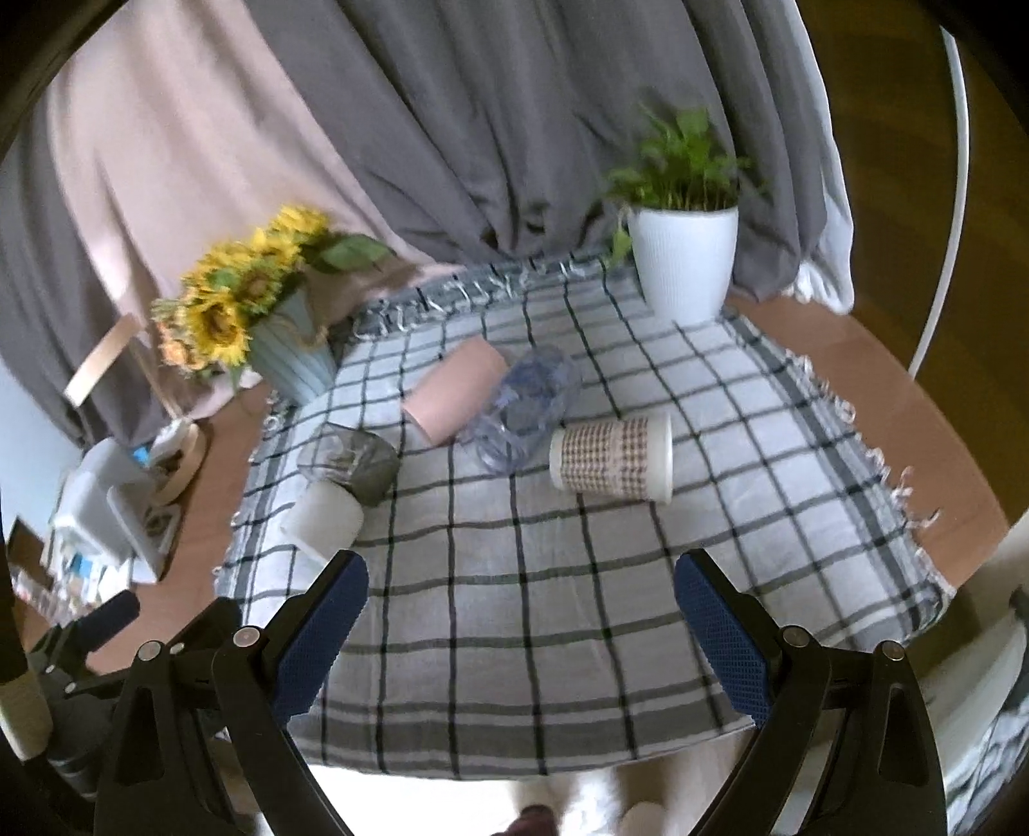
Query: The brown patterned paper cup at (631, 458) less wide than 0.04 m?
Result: no
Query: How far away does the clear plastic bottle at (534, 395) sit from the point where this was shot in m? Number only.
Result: 0.339
